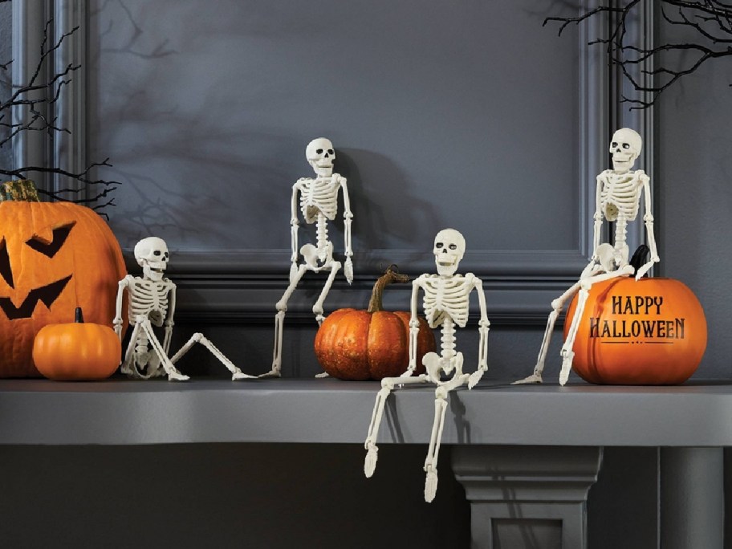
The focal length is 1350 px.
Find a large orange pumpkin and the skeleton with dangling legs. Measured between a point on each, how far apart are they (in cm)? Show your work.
Large orange pumpkin: pixel (638, 333), depth ≈ 156.6 cm
Skeleton with dangling legs: pixel (443, 363), depth ≈ 155.1 cm
Gap in the image plane ≈ 23.0 cm
Depth gap = 156.6 − 155.1 = 1.5 cm
Distance = √(gap in the image plane² + depth gap²) = √(23.0² + 1.5²) = 23.0 cm
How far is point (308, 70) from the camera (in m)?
1.88
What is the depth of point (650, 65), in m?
1.83
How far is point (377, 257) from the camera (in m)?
1.84
